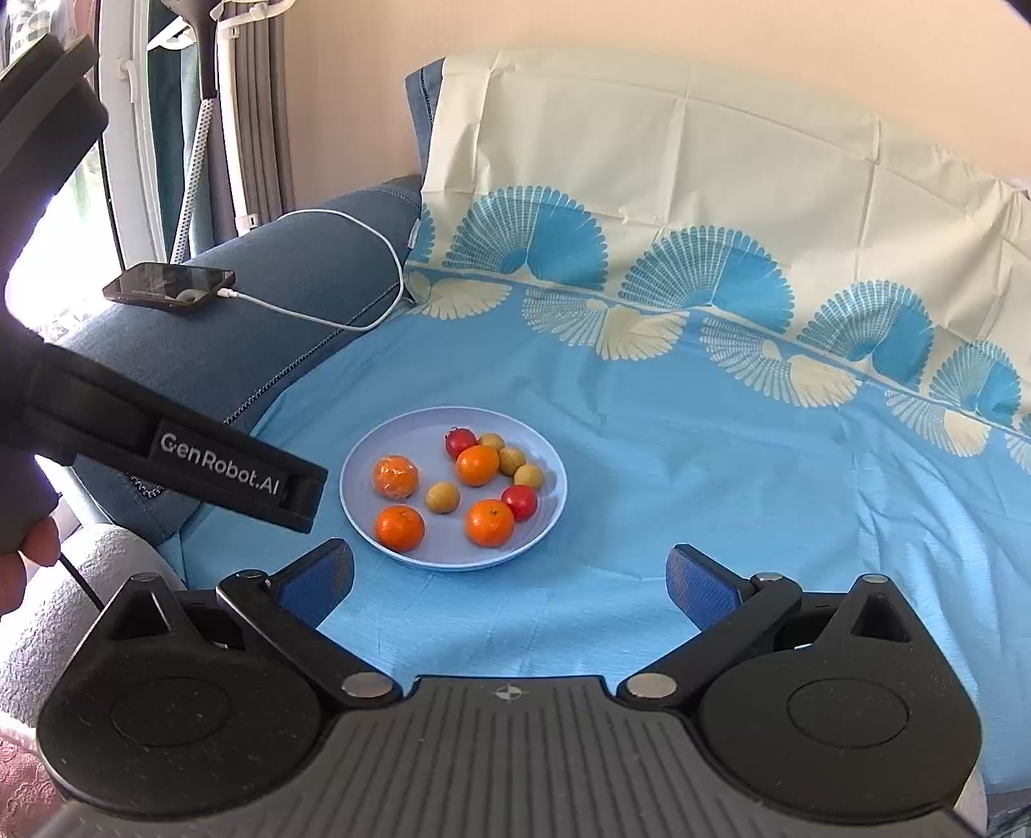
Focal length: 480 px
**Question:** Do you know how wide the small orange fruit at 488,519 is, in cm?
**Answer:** 3.8

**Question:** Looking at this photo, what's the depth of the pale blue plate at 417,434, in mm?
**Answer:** 468

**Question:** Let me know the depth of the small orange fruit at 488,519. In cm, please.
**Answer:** 37.0

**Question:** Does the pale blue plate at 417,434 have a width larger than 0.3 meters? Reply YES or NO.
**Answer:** NO

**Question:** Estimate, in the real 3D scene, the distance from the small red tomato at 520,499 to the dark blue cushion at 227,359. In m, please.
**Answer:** 0.315

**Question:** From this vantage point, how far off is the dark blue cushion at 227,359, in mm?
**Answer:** 414

